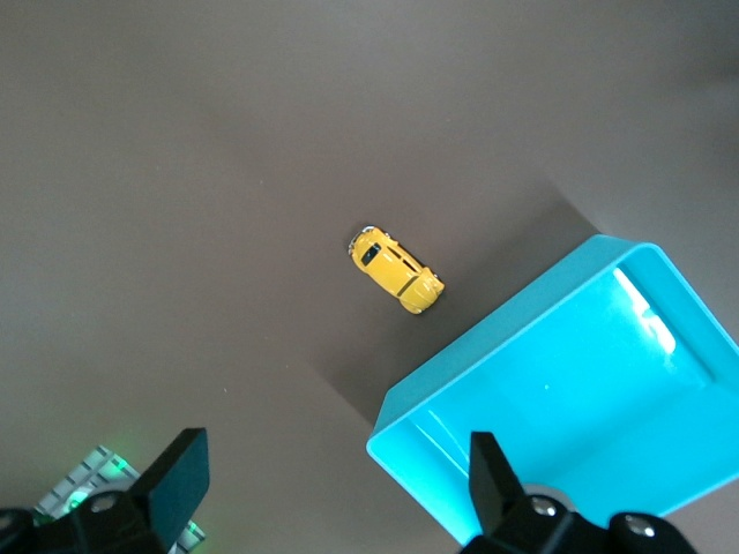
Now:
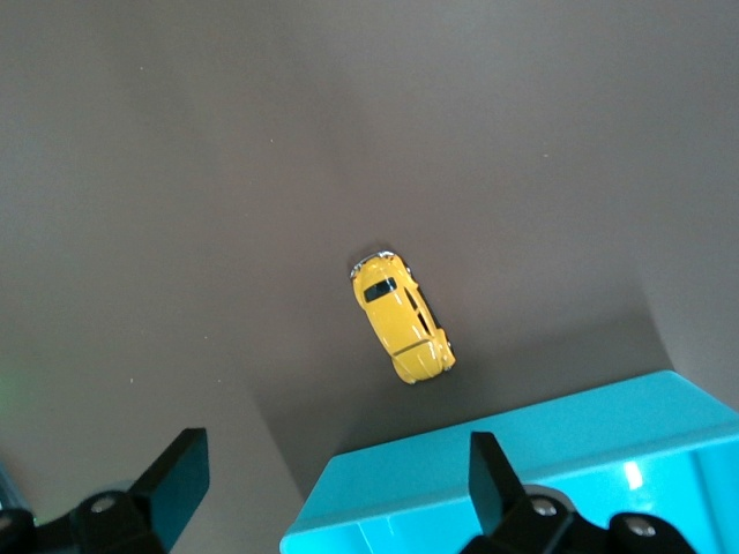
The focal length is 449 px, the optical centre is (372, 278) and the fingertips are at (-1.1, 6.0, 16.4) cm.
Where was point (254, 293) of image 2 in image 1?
[287, 292]
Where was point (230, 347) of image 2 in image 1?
[285, 338]
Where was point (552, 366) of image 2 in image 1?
[514, 263]
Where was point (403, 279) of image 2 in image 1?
[385, 241]
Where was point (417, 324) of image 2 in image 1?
[406, 268]
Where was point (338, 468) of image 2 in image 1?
[391, 394]
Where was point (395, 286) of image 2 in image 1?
[380, 248]
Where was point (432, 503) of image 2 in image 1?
[455, 378]
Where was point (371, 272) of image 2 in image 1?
[361, 245]
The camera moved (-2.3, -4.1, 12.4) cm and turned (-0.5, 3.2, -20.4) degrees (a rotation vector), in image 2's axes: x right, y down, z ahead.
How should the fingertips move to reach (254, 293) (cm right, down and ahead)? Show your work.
Match in image 1: (287, 292)
Lens distortion: small
Without the rotation = (287, 292) rotated by (0.5, -3.2, 20.4) degrees = (262, 253)
Parallax in y = 253 - 293 = -40 px
Pixels from centre = 253 - 278 = -25 px
Depth = (focal length * move down - pixels from centre * move ahead) / parallax = (449 * (-4.1) - (-25) * 12.4) / (-40) = (-1840.9 - (-310)) / (-40) = -1530.9 / (-40) = 38.3 cm
Right of the camera = (x - centre x) * depth / focal length = (254 - 372) * 38.3 / 449 = -10.1 cm
Down from the camera = (y - centre y) * depth / focal length = (293 - 278) * 38.3 / 449 = 1.3 cm
Offset = (right, down, depth) - fingertips = (-10.1, 1.3, 38.3) - (-1.1, 6.0, 16.4) = (-9.0, -4.7, 21.9) cm
Between the fingers? no
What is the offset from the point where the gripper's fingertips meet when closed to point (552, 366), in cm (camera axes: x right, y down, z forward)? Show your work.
Match in image 1: (514, 263)
Lens distortion: small
Without the rotation = (514, 263) rotated by (0.5, -3.2, 20.4) degrees = (484, 305)
Parallax in x = 484 - 552 = -68 px
Pixels from centre = 484 - 372 = 112 px
Depth = (focal length * move right - pixels from centre * move ahead) / parallax = (449 * (-2.3) - 112 * 12.4) / (-68) = (-1032.7 - 1388.8) / (-68) = -2421.5 / (-68) = 35.6 cm
Right of the camera = (x - centre x) * depth / focal length = (552 - 372) * 35.6 / 449 = 14.3 cm
Down from the camera = (y - centre y) * depth / focal length = (366 - 278) * 35.6 / 449 = 7.0 cm
Offset = (right, down, depth) - fingertips = (14.3, 7.0, 35.6) - (-1.1, 6.0, 16.4) = (15.4, 1.0, 19.2) cm
Between the fingers? no
